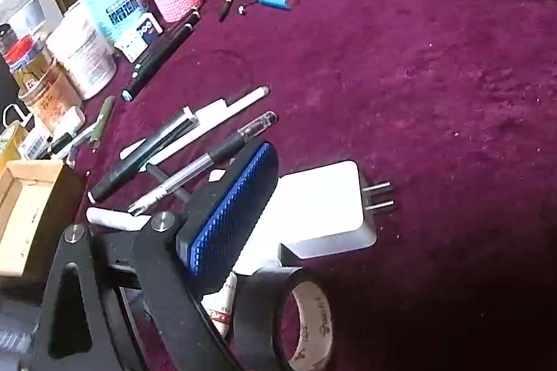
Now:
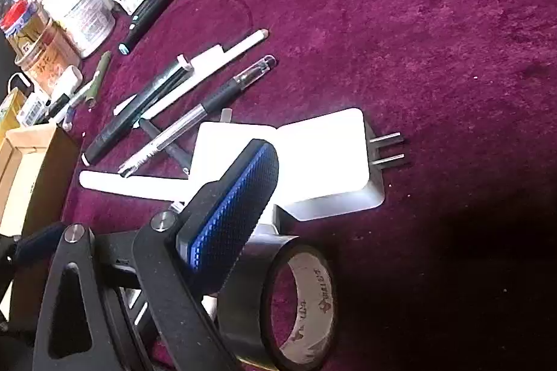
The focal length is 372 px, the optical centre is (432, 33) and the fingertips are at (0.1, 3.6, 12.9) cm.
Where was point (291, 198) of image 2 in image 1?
[294, 237]
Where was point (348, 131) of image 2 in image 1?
[343, 179]
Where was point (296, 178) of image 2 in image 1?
[297, 218]
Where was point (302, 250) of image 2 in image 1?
[305, 279]
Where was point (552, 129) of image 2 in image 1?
[524, 176]
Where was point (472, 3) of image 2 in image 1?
[453, 66]
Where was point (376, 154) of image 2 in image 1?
[369, 200]
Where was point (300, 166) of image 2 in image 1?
[301, 209]
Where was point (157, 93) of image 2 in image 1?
[163, 140]
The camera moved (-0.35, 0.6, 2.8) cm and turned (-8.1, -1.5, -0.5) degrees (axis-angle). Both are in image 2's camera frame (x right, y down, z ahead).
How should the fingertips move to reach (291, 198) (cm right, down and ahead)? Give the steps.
In image 1: (294, 237)
Lens distortion: too large to triangulate
Depth by eye ≈ 14.4 cm
Right of the camera ≈ -6.3 cm
Down from the camera ≈ 7.3 cm
From the fingertips = (right, down, depth) - fingertips = (-6.3, 7.3, 14.4) - (0.1, 3.6, 12.9) = (-6.4, 3.7, 1.5) cm
Between the fingers? no
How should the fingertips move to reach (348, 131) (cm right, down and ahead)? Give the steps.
In image 1: (343, 179)
Lens distortion: too large to triangulate
Depth by eye ≈ 16.5 cm
Right of the camera ≈ -3.9 cm
Down from the camera ≈ 4.6 cm
From the fingertips = (right, down, depth) - fingertips = (-3.9, 4.6, 16.5) - (0.1, 3.6, 12.9) = (-4.0, 1.0, 3.6) cm
Between the fingers? no
